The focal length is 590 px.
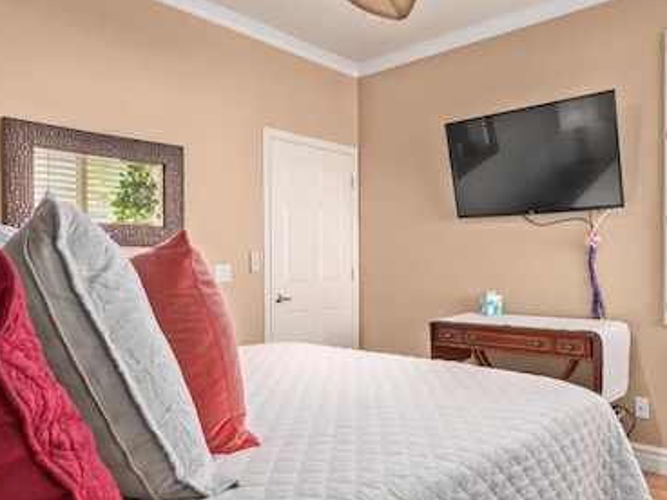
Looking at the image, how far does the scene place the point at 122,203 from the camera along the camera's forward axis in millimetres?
3332

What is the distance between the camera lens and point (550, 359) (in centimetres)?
352

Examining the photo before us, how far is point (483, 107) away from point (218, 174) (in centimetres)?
179

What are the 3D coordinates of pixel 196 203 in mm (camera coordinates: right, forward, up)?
(-821, 3673, 276)

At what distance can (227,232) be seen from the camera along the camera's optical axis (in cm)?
382

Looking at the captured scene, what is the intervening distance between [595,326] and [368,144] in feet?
7.69

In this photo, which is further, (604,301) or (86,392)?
(604,301)

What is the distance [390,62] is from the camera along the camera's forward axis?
14.7 ft

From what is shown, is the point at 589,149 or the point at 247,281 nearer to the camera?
the point at 589,149

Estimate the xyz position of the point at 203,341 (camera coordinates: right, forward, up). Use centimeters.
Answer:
(-26, 123, -19)

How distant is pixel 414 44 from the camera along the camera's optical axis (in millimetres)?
4263

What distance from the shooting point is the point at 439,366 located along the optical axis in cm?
211

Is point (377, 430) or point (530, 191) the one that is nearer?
point (377, 430)

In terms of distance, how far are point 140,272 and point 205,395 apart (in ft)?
0.97

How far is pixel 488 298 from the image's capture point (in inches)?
143

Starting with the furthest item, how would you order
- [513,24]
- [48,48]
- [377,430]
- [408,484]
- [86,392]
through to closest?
[513,24] → [48,48] → [377,430] → [408,484] → [86,392]

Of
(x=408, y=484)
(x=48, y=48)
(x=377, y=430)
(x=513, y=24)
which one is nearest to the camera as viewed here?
(x=408, y=484)

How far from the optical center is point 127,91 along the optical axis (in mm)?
3380

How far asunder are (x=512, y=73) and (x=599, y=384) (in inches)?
80.5

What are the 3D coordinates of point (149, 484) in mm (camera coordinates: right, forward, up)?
(-295, 968, -381)

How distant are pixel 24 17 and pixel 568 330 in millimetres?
3106

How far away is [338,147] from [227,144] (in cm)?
99

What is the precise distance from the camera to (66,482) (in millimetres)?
685
